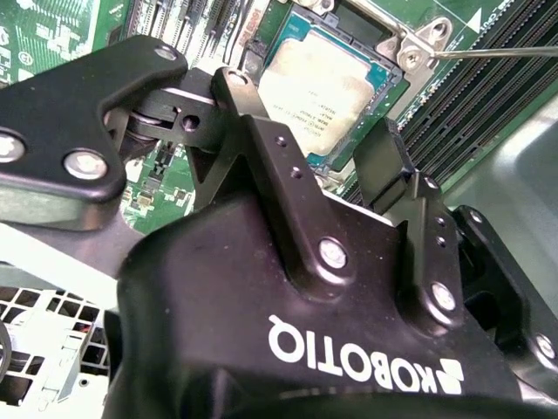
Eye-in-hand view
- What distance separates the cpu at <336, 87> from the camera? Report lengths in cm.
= 13.9
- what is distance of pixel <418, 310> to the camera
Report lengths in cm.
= 6.6
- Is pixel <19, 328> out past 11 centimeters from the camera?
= yep
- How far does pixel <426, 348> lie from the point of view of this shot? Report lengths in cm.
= 6.5
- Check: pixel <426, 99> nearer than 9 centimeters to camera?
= nope
